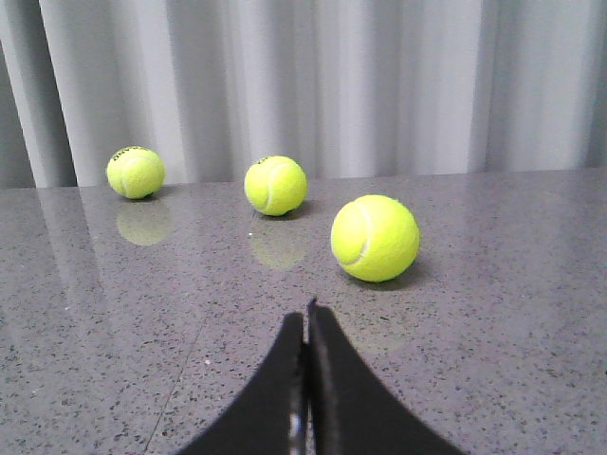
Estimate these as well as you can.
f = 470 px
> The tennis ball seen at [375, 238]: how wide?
6.6 cm.
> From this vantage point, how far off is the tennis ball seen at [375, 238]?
32.8 cm.
